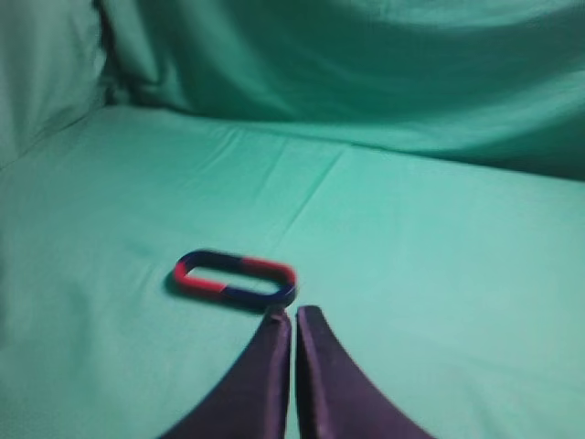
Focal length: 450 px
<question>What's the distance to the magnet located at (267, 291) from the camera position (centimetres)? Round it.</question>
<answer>56</answer>
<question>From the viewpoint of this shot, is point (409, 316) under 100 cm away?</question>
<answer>yes</answer>
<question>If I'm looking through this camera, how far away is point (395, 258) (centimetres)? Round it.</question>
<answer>58</answer>
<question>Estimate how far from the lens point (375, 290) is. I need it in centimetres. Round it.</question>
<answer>54</answer>
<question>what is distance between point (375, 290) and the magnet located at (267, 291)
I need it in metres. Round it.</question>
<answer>0.13</answer>
